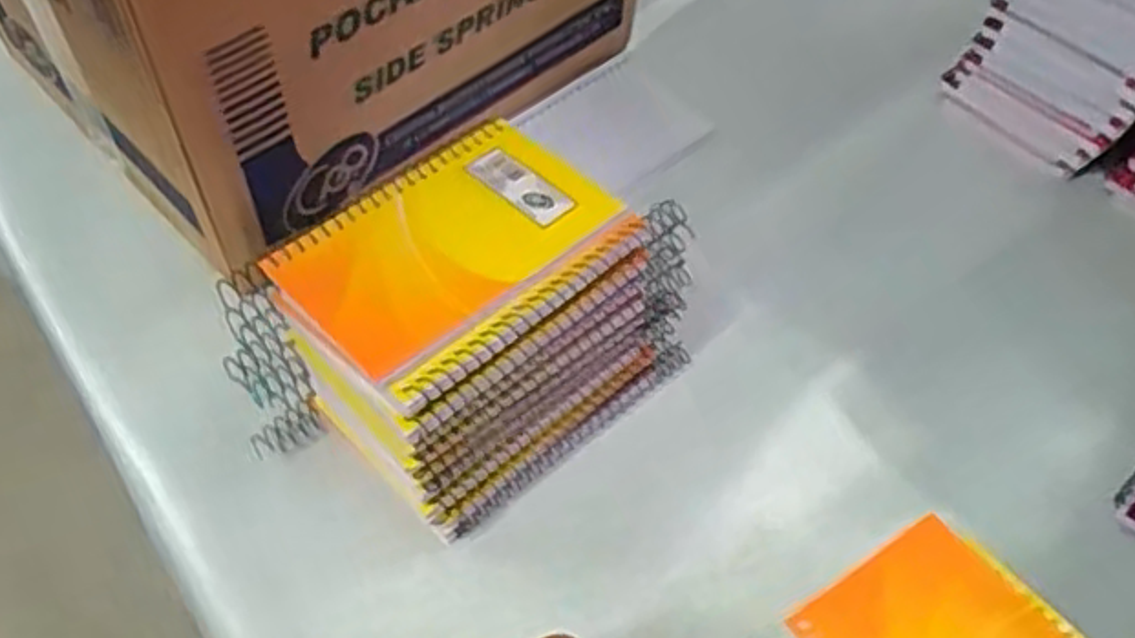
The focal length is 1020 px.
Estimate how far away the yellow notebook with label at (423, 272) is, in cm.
41.5
